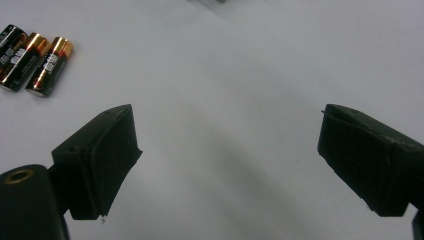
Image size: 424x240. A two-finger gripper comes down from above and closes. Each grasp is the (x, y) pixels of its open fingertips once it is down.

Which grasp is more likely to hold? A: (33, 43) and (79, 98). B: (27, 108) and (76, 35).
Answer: B

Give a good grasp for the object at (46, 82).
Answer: [[34, 112], [69, 32]]

